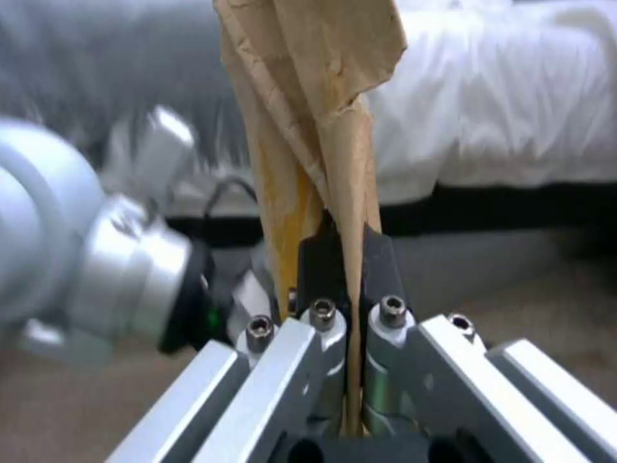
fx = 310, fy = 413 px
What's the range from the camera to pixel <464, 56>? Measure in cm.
57.5cm.
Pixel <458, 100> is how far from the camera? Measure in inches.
22.8in.
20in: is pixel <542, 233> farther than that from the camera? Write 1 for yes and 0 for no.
1
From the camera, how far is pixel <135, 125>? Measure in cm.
50.2cm.
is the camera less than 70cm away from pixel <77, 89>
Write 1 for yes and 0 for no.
1
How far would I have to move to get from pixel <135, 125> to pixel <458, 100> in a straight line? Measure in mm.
564mm.
